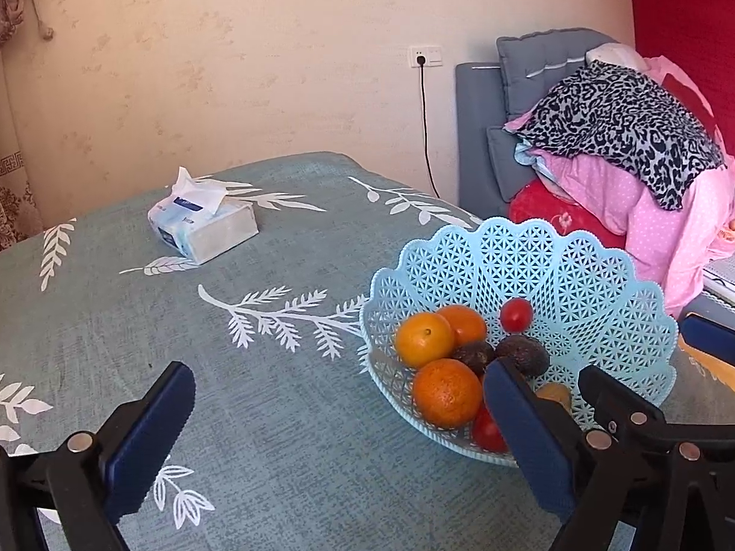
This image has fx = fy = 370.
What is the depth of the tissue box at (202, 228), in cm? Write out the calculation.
Actual size ≈ 6.1 cm
Edges: (202, 263), (203, 208)
Size in the image = sqrt((203 - 202)^2 + (263 - 208)^2) = 55 px
Depth = focal length * actual size / size in the image = 370 * 6.1 / 55 = 41.0 cm
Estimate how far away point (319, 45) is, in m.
1.154
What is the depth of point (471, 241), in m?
0.299
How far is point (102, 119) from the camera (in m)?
0.927
